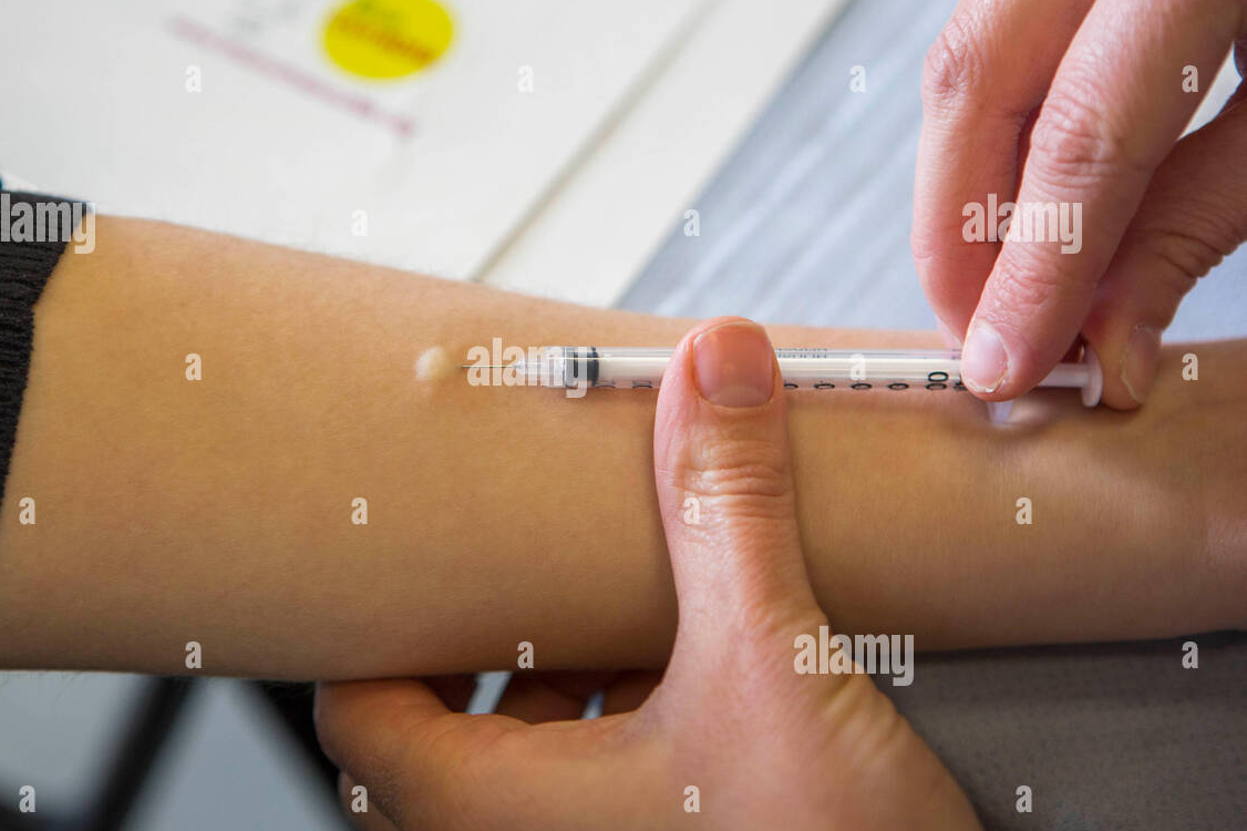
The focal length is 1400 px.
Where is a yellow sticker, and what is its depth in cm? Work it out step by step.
Position in the image: (387, 33)
Edges: (323, 39), (451, 26)
Span in pixels = sqrt((451 - 323)**2 + (39 - 26)**2) = 129 px
Real span ~ 2.8 cm
Depth = focal length * real span / span in pixels = 1400 * 2.8 / 129 = 30.4 cm
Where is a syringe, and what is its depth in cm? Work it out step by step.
Position in the image: (791, 363)
Edges: (467, 368), (1098, 372)
Span in pixels = sqrt((1098 - 467)**2 + (372 - 368)**2) = 631 px
Real span ~ 10.7 cm
Depth = focal length * real span / span in pixels = 1400 * 10.7 / 631 = 23.7 cm
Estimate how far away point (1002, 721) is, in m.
0.236
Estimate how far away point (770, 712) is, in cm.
21.0
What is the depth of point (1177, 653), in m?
0.244
